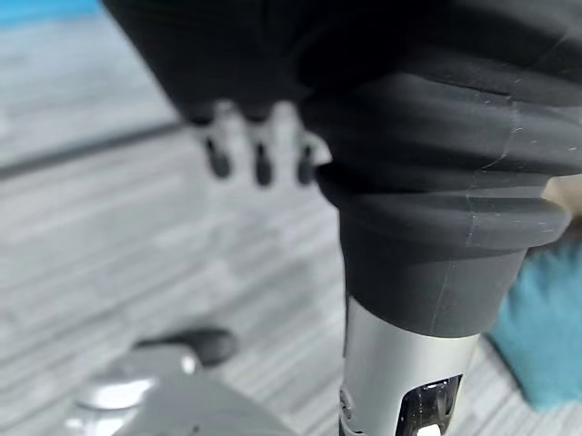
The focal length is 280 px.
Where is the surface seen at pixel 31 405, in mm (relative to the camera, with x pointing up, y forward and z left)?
(-277, 454, 430)

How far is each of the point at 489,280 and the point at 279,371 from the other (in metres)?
0.553

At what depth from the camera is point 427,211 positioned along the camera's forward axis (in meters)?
0.078

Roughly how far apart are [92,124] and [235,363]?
1.916ft

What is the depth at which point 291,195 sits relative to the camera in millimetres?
694

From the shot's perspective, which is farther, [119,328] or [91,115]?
[91,115]

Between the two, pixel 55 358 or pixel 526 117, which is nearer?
pixel 526 117

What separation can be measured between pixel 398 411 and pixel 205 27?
14.6 cm

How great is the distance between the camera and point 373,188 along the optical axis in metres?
0.082

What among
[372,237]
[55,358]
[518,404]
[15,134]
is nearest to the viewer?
[372,237]

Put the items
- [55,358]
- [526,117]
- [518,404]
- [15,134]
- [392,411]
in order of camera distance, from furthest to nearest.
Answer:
[518,404]
[15,134]
[55,358]
[392,411]
[526,117]

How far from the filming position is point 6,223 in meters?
0.520

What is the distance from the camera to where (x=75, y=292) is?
0.521 meters

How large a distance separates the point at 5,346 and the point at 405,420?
648 millimetres

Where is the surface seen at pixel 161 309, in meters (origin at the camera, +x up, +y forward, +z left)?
(-0.144, 0.548, 0.261)

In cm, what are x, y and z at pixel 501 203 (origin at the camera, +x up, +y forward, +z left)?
(0.9, 7.9, -5.7)

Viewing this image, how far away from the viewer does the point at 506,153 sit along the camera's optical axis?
6.9 cm

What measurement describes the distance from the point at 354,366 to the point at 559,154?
3.81 inches

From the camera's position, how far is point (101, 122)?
61.8cm

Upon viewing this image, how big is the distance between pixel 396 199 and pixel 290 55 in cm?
4.9

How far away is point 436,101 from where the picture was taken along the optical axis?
0.065 meters

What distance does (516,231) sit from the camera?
7.7 centimetres
